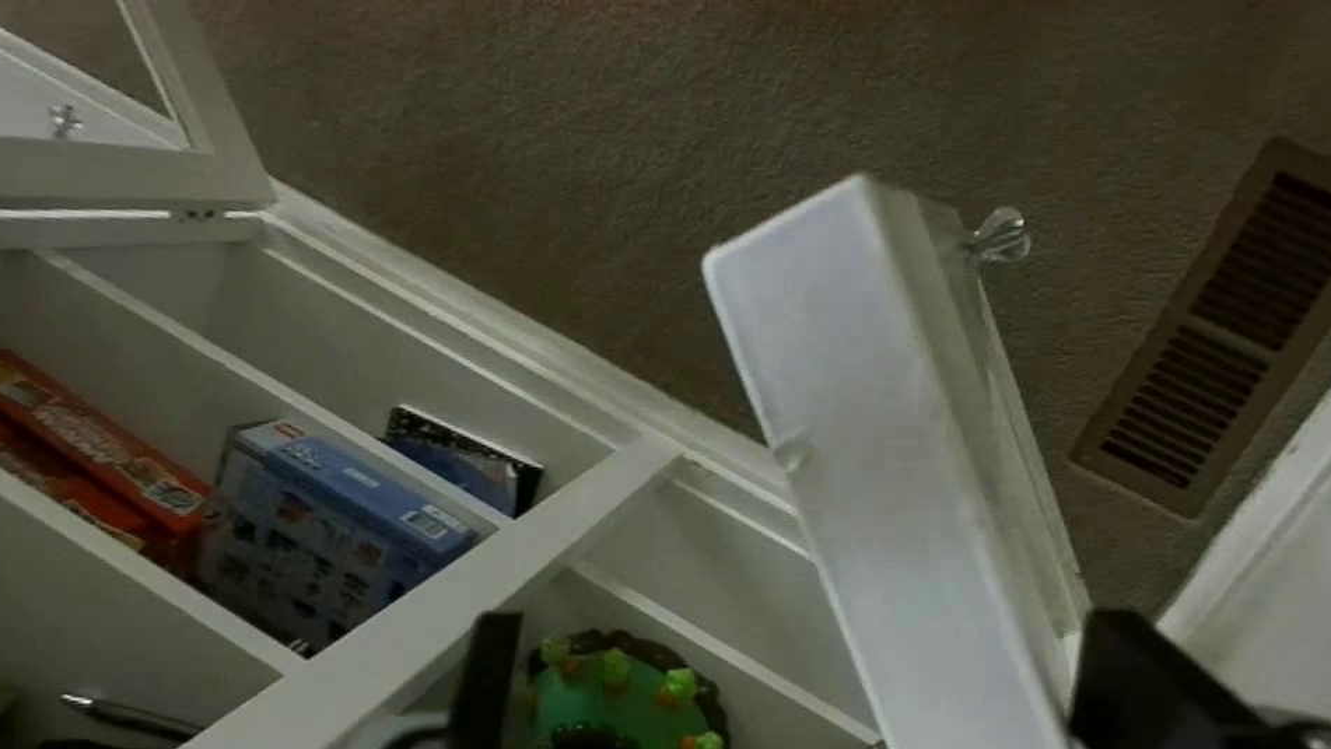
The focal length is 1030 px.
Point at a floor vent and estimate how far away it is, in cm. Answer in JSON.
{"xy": [1243, 328], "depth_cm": 96.2}
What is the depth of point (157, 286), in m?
1.044
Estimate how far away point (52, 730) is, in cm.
60.9
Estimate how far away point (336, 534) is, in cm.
78.6
